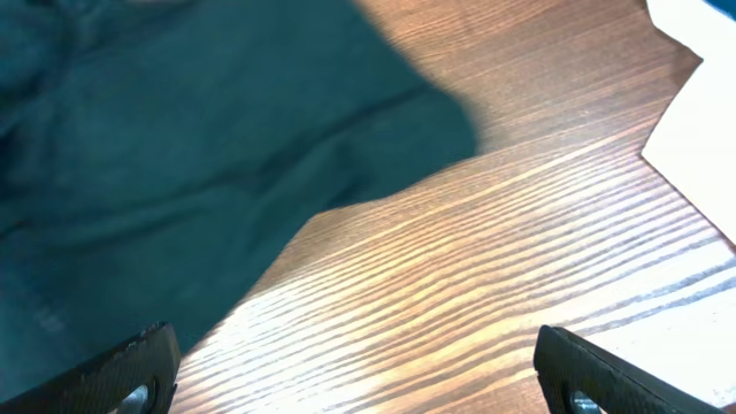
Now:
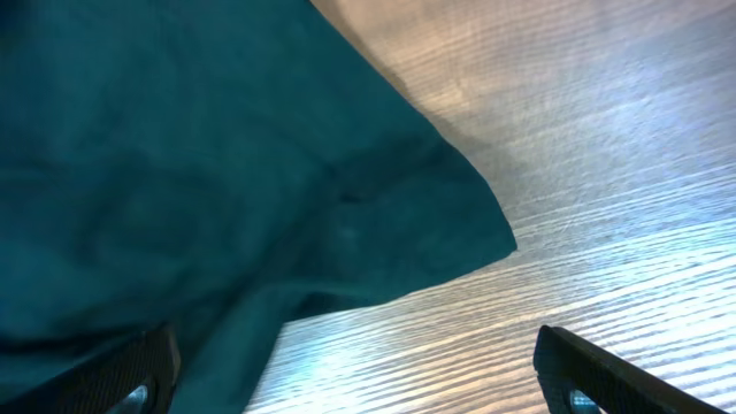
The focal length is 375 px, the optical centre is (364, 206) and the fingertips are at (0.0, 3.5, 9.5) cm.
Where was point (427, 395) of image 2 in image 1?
[418, 256]
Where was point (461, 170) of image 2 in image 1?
[434, 99]
